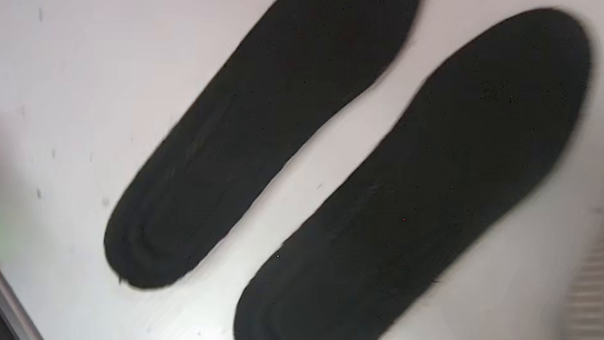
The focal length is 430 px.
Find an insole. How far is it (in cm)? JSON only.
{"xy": [474, 142], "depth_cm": 23.2}
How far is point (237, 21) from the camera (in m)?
0.268
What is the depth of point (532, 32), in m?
0.240
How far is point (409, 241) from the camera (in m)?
0.227
